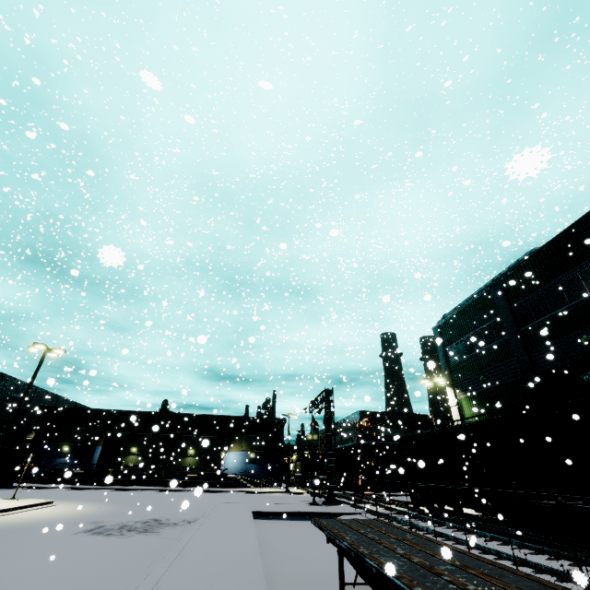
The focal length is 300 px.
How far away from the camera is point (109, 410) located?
5103cm

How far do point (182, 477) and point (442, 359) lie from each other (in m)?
37.2

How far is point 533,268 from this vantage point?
19.4 m

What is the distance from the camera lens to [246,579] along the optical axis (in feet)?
23.7

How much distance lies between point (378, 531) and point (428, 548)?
6.24ft

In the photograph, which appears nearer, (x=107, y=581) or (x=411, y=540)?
(x=411, y=540)

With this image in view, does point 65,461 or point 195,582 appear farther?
point 65,461

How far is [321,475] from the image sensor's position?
49.3 metres

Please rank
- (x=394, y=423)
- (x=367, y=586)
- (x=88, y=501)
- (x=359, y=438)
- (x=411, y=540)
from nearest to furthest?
(x=411, y=540), (x=367, y=586), (x=88, y=501), (x=359, y=438), (x=394, y=423)

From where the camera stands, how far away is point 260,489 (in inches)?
1543

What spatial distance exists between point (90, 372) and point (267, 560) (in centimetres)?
954

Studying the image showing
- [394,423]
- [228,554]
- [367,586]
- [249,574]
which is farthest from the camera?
[394,423]

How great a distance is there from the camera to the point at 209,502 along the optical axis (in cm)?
2559

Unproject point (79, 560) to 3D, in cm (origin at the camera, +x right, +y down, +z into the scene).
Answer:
(-677, 834, 928)

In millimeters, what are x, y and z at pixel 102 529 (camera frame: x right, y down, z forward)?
(-8964, 10942, 13758)

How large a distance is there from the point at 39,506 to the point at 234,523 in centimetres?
1532

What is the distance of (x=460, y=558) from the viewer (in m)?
4.95

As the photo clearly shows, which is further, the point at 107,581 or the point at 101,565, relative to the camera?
the point at 101,565

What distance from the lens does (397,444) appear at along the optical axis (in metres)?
44.5

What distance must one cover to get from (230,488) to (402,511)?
91.6 ft

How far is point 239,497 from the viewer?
103 feet

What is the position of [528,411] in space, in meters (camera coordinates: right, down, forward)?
(14.85, 7.41, 18.75)

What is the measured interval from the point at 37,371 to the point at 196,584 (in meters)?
22.8
